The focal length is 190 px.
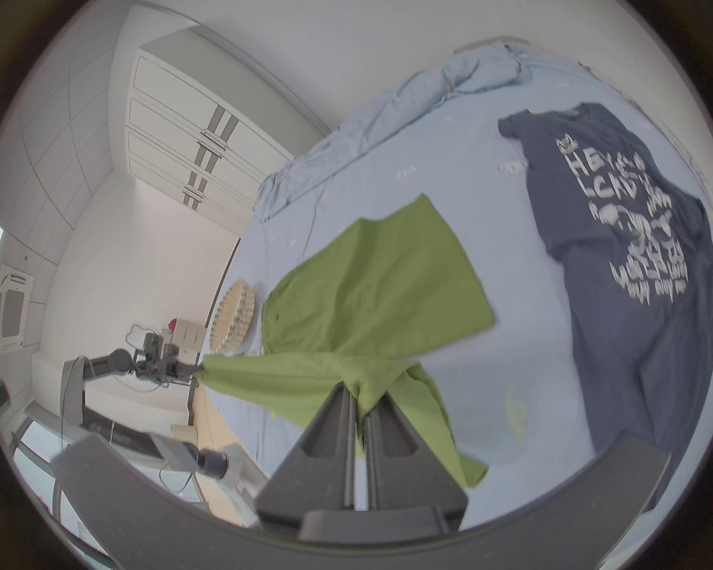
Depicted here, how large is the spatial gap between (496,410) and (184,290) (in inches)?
143.90

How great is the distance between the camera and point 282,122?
3.530 ft

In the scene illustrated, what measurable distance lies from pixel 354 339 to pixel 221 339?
1.949ft

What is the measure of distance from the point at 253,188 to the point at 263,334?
157.2 centimetres

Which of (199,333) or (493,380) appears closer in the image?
(493,380)

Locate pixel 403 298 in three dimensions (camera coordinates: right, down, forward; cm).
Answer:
(6.7, 1.8, 27.1)

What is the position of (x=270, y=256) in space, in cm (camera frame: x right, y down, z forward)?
(-32.8, -11.0, 69.6)

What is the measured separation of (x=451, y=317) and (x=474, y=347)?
0.150 feet

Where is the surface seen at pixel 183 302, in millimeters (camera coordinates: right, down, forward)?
(-2748, 272, 2416)

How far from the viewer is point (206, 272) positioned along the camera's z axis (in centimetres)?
269.4

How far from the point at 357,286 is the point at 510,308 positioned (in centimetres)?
23.3

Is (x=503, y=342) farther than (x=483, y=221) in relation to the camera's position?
No

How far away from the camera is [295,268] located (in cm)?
49.0

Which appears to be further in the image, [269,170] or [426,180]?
[269,170]

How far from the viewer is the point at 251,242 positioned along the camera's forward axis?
101.6 centimetres

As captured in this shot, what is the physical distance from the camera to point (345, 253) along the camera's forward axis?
379 mm

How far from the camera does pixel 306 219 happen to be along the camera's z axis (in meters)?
0.621

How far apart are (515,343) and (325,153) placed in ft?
2.695

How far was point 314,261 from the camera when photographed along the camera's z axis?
45.2cm

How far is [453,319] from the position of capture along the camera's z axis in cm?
21.7

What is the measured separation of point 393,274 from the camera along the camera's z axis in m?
0.299

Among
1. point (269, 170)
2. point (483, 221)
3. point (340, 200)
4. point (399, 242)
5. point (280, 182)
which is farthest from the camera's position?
point (269, 170)

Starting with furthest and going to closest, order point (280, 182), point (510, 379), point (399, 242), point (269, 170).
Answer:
point (269, 170) > point (280, 182) > point (399, 242) > point (510, 379)
